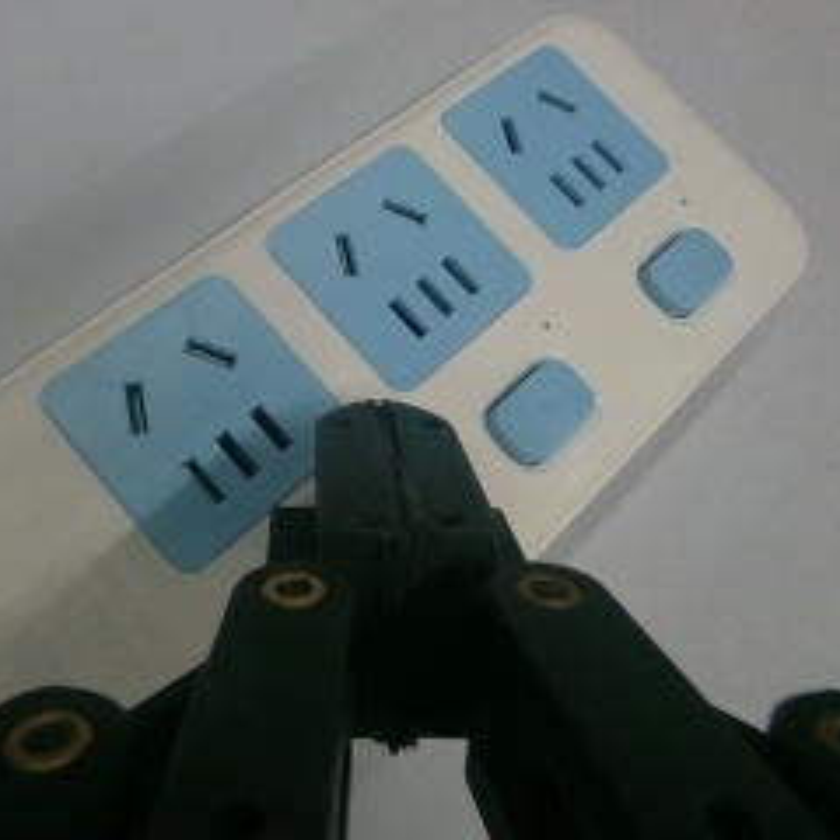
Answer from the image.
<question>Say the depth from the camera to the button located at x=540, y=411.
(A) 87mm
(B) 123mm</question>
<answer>(B)</answer>
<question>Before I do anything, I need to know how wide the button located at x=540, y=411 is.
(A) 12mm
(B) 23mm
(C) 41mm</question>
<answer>(A)</answer>
